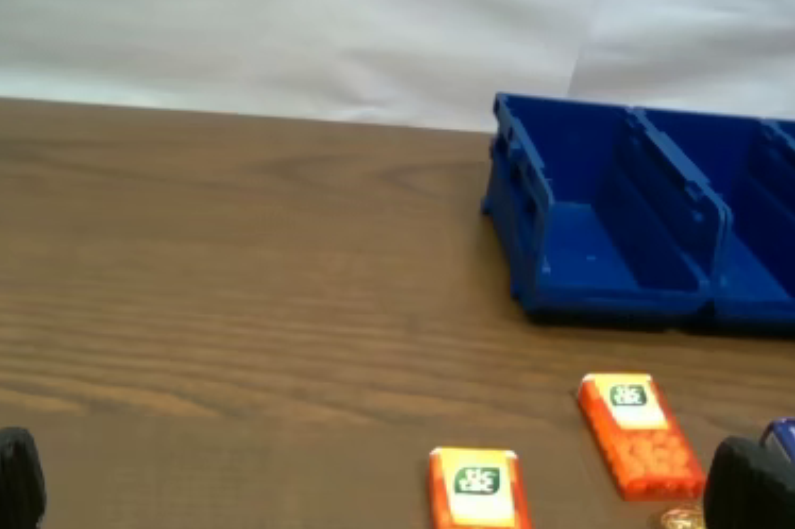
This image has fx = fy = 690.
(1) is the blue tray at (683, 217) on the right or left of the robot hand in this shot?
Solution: Right
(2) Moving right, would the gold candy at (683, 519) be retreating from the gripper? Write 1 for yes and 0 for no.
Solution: 1
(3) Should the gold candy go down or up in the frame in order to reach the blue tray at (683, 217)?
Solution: Up
